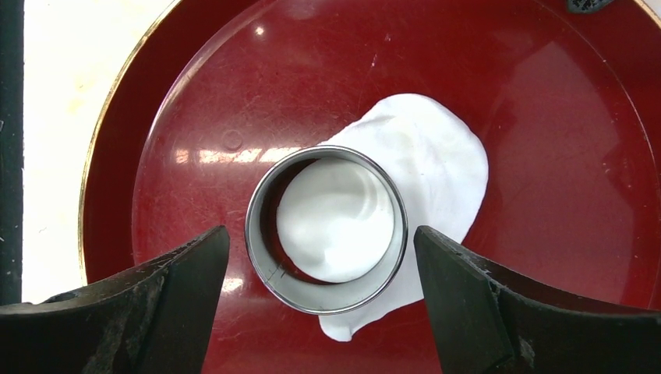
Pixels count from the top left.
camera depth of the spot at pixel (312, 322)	17.9 cm
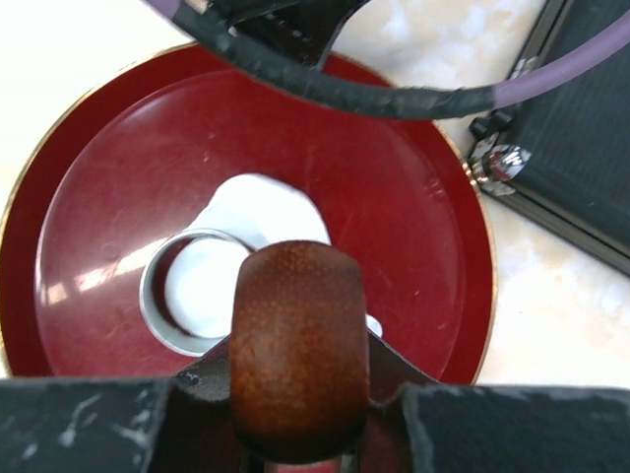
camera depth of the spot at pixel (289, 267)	7.3 cm
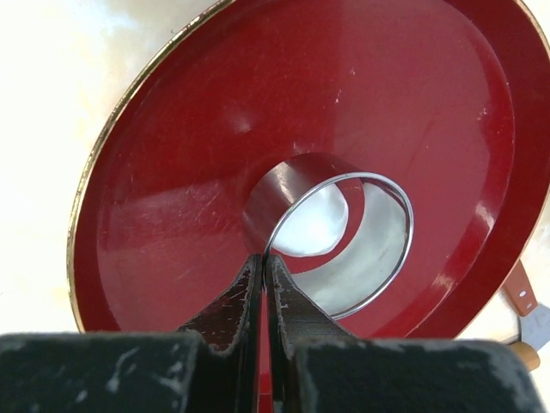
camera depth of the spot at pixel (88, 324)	17.5 cm
